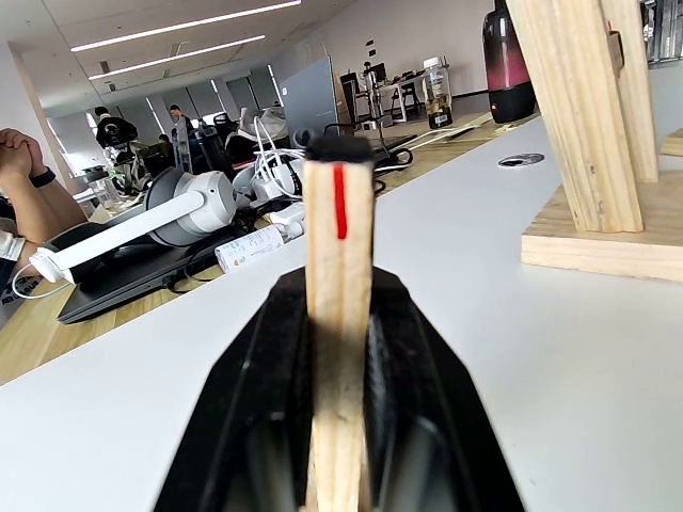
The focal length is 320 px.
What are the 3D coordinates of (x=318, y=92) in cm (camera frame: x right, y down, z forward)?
(-5.2, -43.9, 82.7)

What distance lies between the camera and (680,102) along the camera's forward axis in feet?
1.628

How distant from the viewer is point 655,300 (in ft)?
0.611

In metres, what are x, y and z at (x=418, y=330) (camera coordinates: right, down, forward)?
(0.016, 0.013, 0.065)

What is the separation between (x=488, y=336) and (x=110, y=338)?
36.6cm

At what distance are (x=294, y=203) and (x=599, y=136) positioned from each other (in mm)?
426

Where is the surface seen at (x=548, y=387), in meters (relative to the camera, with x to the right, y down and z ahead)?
(0.104, 0.061, 0.161)

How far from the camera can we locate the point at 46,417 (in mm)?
257

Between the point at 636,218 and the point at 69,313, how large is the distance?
0.572m

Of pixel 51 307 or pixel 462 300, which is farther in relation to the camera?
pixel 51 307

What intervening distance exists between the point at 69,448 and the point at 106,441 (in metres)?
0.029

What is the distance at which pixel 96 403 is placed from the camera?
25.4 centimetres

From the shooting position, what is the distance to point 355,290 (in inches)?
2.54

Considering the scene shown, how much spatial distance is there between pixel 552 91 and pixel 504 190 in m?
0.217

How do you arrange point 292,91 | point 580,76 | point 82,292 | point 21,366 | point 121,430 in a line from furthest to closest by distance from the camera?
point 292,91 > point 82,292 > point 21,366 > point 121,430 > point 580,76

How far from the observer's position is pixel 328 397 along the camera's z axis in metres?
0.075

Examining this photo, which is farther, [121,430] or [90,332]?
[90,332]

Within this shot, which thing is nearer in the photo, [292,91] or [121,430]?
[121,430]

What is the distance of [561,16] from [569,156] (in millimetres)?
76

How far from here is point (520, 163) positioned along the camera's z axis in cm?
45.9

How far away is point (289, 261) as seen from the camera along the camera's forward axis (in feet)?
1.269

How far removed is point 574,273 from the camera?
0.225 meters

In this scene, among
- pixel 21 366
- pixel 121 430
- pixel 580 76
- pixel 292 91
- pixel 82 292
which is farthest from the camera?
pixel 292 91
